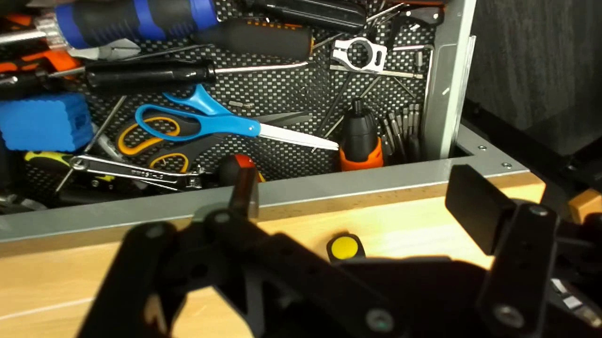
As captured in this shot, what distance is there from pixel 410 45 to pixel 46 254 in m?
0.401

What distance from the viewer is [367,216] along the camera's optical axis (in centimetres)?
32.2

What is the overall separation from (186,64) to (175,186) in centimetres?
14.7

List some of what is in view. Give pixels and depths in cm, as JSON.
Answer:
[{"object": "blue block", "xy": [44, 121], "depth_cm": 33.2}]

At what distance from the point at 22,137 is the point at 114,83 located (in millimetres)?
106

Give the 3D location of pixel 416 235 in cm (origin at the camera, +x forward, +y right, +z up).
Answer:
(34.4, 11.3, -6.5)

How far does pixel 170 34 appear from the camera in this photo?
306 millimetres

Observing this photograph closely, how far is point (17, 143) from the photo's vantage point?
339 millimetres

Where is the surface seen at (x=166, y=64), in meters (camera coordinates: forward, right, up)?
(0.339, -0.134, 0.104)

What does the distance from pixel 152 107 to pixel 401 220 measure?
28.2 centimetres

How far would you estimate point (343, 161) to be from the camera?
0.427 meters

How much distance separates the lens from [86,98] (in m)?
0.357

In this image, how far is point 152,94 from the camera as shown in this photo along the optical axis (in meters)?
0.367

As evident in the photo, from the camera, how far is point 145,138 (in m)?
0.395

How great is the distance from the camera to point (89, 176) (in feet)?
1.272
